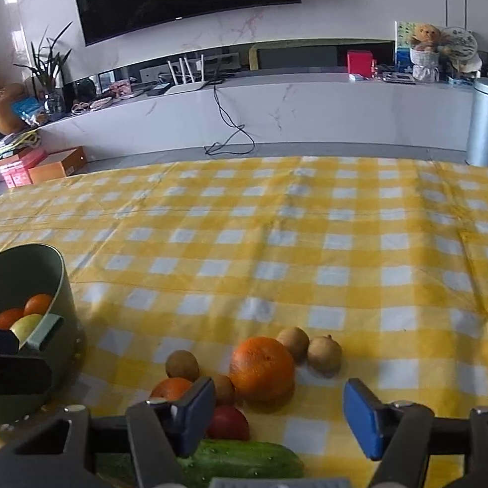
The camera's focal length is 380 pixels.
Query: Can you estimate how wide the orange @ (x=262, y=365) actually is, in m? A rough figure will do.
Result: 0.05 m
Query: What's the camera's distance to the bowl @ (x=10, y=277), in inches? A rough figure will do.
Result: 13 in
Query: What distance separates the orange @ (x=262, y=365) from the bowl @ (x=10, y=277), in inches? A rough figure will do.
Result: 12 in
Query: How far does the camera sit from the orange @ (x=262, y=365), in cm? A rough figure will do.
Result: 25 cm
